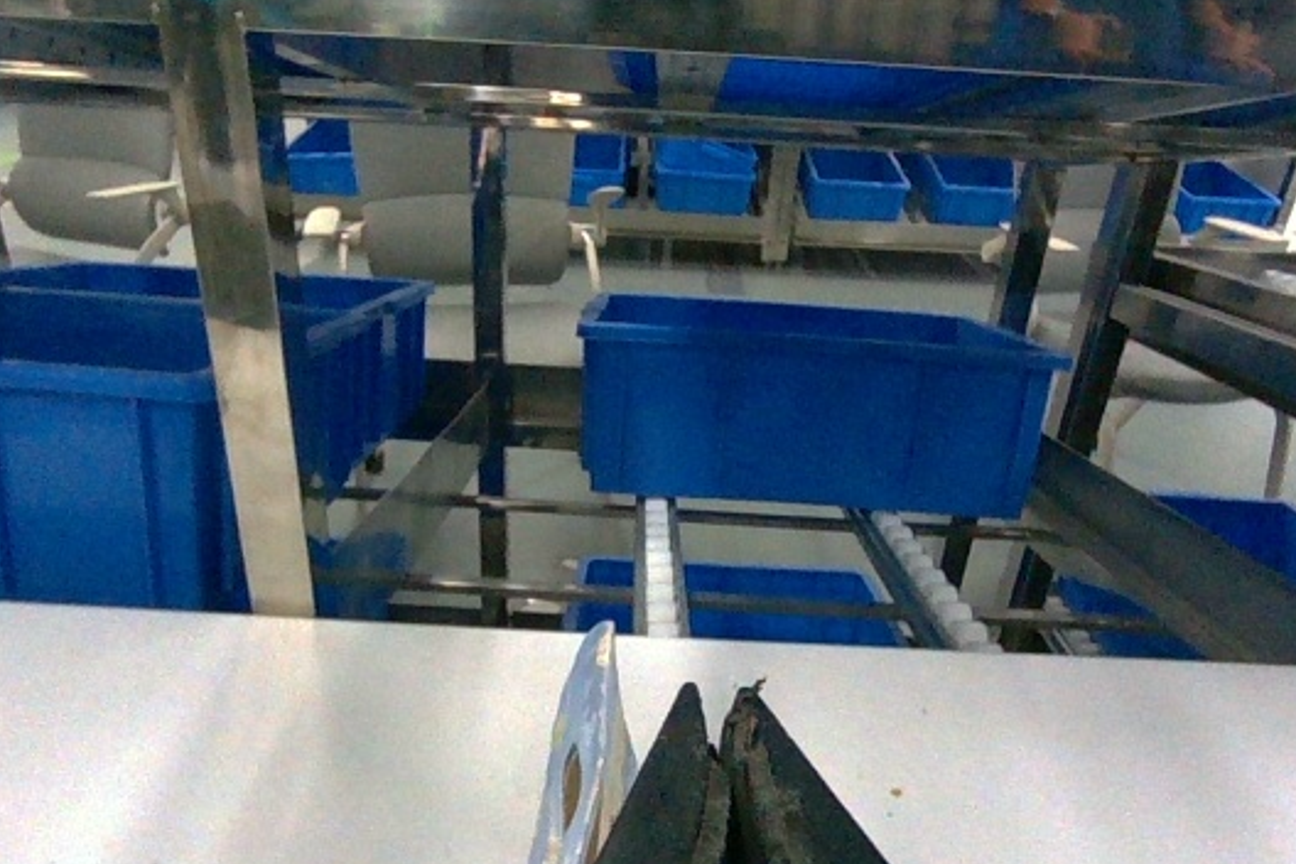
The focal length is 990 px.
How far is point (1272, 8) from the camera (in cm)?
39.9
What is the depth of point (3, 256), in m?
1.207
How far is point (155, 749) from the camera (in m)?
0.481
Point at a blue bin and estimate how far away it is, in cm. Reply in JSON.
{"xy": [666, 418], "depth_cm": 92.9}
